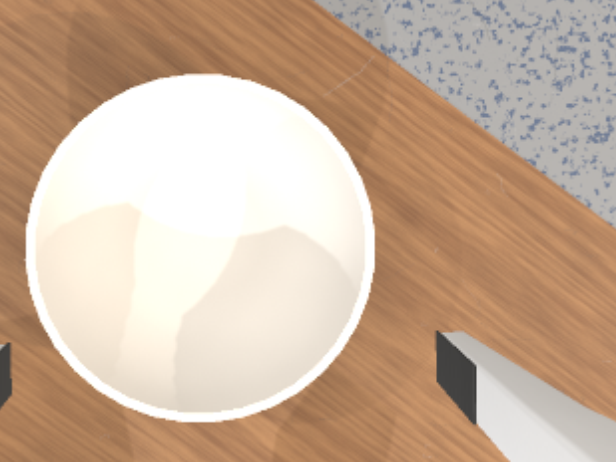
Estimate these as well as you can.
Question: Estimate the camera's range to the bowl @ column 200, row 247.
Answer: 27.2cm

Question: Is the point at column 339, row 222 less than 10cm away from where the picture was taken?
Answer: no

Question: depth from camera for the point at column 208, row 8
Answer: 26.4cm

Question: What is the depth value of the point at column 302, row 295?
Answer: 27.2cm

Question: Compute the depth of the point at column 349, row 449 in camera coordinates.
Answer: 29.3cm

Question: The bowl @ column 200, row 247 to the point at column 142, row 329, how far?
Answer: 3.5cm

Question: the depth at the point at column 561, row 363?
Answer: 29.9cm

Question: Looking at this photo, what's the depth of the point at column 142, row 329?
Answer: 26.8cm

